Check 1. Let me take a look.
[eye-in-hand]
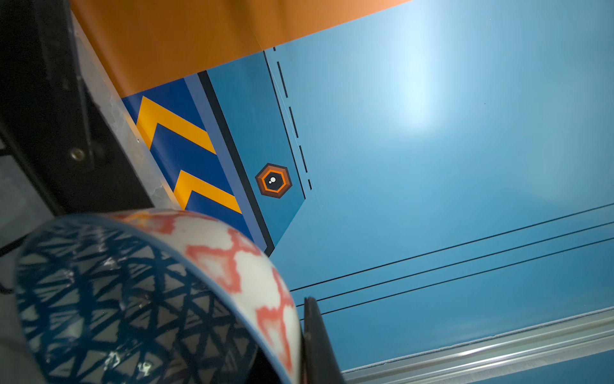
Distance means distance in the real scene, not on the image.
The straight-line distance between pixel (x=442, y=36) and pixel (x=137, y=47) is thirty-two centimetres.
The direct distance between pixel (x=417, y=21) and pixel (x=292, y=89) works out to fourteen centimetres.
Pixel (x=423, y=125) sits twenty-seven centimetres from the camera.
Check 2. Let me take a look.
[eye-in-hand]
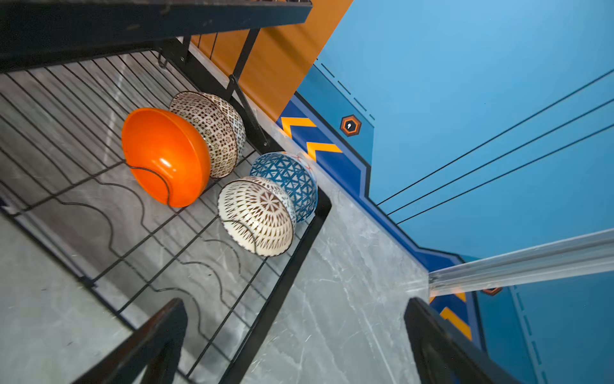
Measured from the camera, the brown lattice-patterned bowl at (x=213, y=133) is twenty-seven centimetres away.
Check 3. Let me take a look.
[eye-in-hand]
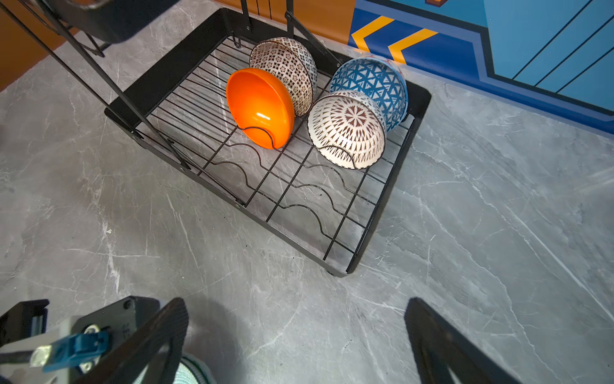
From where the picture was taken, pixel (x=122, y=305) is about twelve centimetres away.
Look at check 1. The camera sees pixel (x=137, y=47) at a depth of twenty-one centimetres.
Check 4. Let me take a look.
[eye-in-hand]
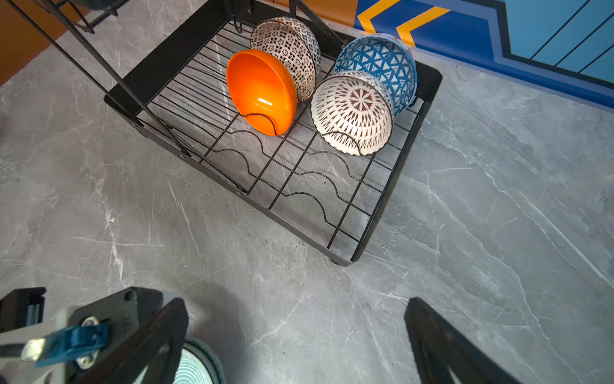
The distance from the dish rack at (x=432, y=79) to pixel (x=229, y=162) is thirty-two centimetres.
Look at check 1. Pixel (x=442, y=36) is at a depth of twenty-three centimetres.
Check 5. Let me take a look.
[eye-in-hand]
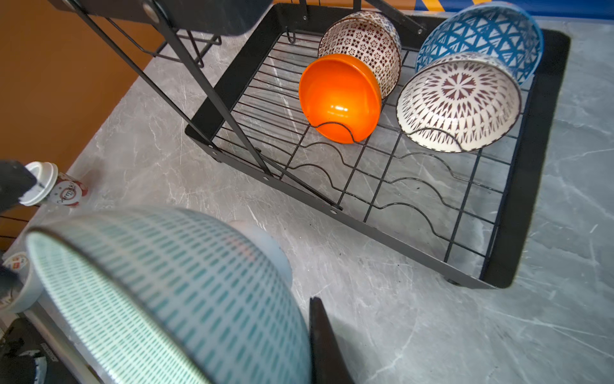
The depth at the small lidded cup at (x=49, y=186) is thirty-six centimetres.
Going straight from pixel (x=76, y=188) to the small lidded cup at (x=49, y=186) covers four centimetres.
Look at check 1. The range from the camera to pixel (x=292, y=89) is twenty-four centimetres.
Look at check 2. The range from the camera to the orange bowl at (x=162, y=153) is twenty-eight centimetres.
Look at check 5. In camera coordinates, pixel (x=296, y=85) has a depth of thirty-nine centimetres.
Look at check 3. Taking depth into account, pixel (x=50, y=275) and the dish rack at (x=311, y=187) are thirty-eight centimetres apart.
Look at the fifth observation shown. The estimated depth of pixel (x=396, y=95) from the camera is thirty-three centimetres.
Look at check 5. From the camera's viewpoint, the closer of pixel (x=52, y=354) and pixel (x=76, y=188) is pixel (x=52, y=354).
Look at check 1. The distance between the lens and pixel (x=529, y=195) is thirty-one centimetres.
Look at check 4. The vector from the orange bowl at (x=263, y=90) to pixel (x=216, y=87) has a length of thirteen centimetres.
